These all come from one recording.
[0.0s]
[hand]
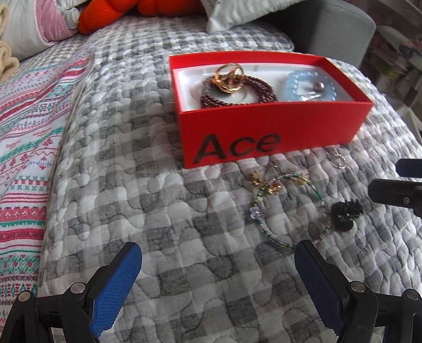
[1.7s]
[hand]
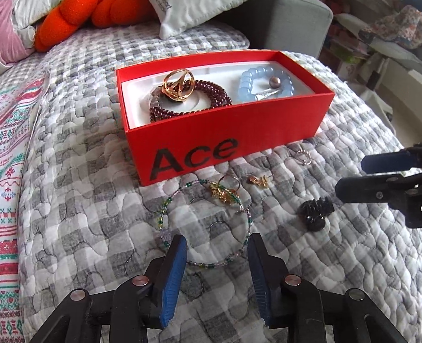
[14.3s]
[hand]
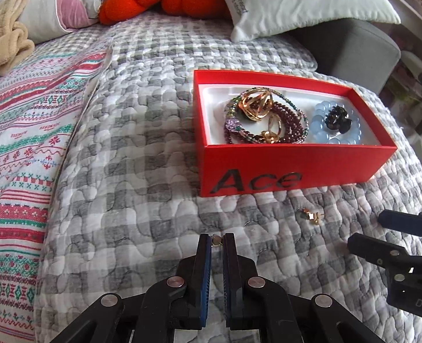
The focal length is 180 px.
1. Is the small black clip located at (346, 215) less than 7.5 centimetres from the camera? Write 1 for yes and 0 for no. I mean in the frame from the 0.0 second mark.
0
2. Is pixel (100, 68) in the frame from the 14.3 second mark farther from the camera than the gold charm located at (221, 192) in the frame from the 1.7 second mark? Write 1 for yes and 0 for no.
1
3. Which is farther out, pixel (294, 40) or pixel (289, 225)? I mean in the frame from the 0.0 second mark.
Pixel (294, 40).
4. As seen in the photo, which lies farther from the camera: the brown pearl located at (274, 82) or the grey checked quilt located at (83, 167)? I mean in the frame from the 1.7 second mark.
The brown pearl.
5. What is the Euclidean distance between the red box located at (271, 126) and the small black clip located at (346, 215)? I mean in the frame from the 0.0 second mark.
Approx. 8.9 centimetres.
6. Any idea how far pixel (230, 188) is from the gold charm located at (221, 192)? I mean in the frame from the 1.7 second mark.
Approx. 0.8 centimetres.
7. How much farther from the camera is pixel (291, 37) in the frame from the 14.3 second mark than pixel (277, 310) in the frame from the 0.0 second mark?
35.6 centimetres.
